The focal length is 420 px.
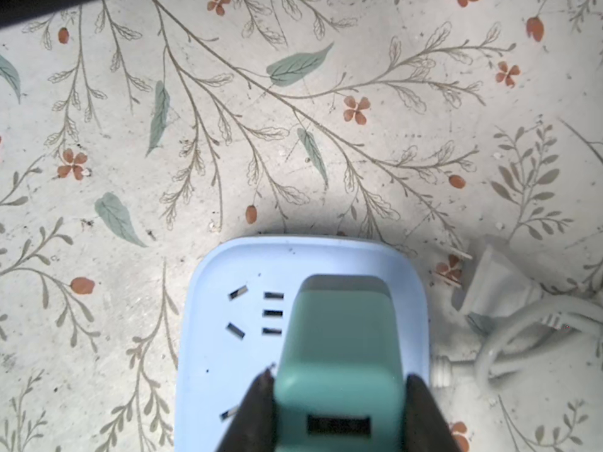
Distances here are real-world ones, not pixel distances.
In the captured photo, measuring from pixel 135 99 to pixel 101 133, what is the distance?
2.2cm

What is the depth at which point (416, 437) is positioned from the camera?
0.080 m

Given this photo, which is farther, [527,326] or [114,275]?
[114,275]

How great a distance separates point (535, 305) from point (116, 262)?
0.194 metres

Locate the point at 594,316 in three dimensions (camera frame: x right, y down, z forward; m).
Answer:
(0.133, 0.038, 0.187)

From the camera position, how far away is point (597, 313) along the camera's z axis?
0.186 metres

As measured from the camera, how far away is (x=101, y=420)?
0.216m

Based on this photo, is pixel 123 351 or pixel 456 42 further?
pixel 123 351

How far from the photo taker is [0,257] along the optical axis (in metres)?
0.221

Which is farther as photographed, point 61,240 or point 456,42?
point 61,240

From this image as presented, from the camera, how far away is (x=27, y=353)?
0.722ft

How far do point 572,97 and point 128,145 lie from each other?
21.8 centimetres

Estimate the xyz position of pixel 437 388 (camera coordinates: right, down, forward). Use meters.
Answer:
(0.062, 0.067, 0.199)

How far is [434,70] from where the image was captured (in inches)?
7.68

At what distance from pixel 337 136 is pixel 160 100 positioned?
8.9 cm

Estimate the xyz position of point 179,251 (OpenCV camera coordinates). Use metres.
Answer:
(-0.056, 0.009, 0.211)

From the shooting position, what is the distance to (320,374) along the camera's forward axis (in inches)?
3.36

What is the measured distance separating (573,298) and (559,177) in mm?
51

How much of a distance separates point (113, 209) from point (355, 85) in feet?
0.424

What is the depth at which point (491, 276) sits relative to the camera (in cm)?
19.1

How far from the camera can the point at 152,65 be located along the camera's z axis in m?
0.211
